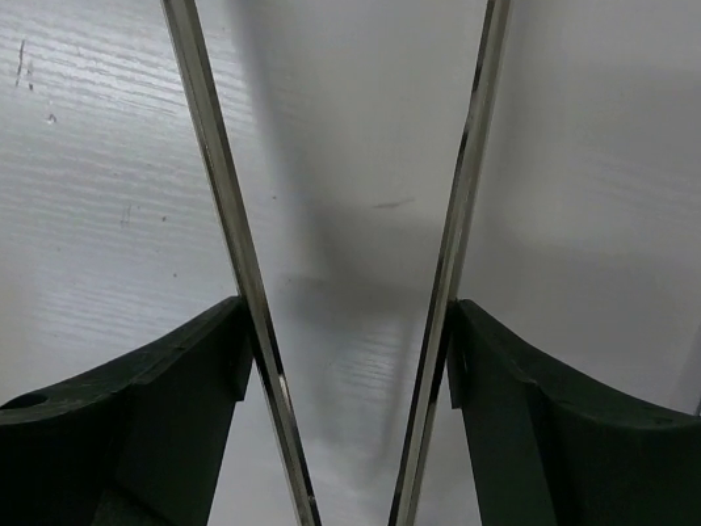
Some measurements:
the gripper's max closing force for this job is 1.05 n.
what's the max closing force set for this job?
it's set to 1.05 n.
the spot at 452,332 or the spot at 341,282 nearer to camera
spot at 452,332
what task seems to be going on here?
it's not clear, the gripper is just open over a bare surface.
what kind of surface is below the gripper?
a pale, scuffed, wood-grained surface
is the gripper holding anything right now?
no, there's nothing between its fingers.
